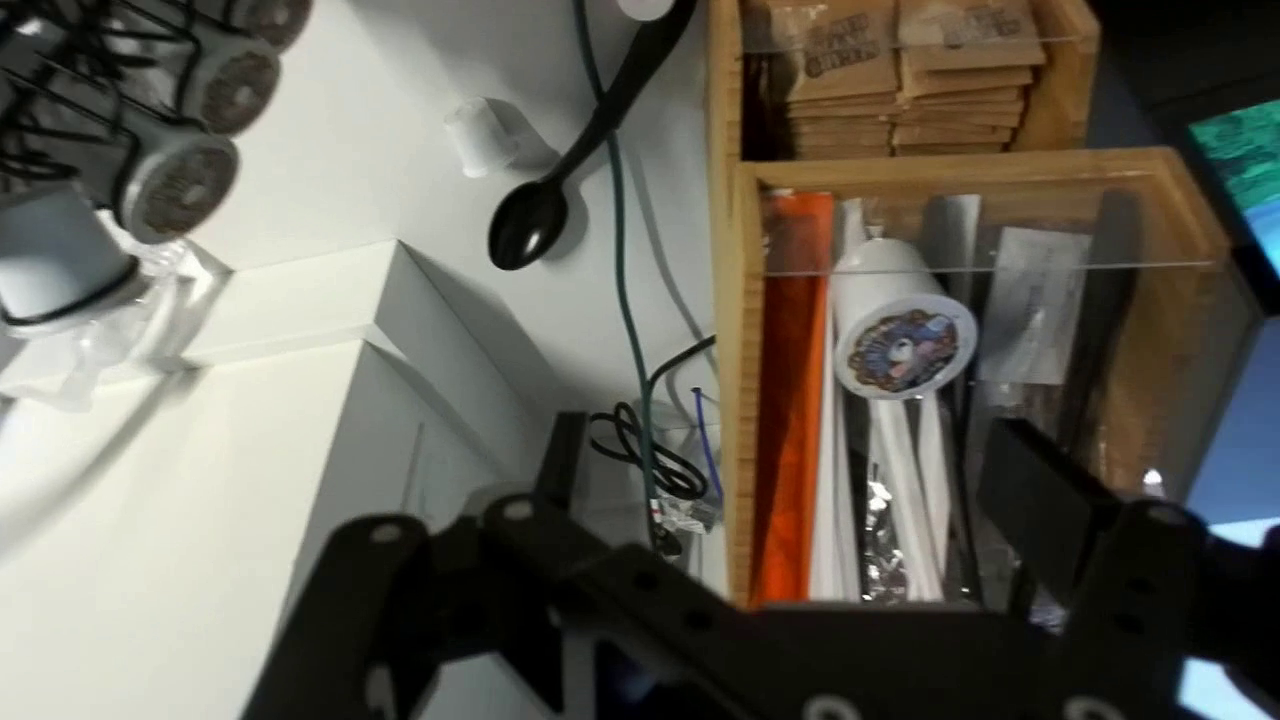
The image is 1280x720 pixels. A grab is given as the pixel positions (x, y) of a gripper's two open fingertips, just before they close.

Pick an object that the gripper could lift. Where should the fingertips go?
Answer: [[434, 114], [531, 143]]

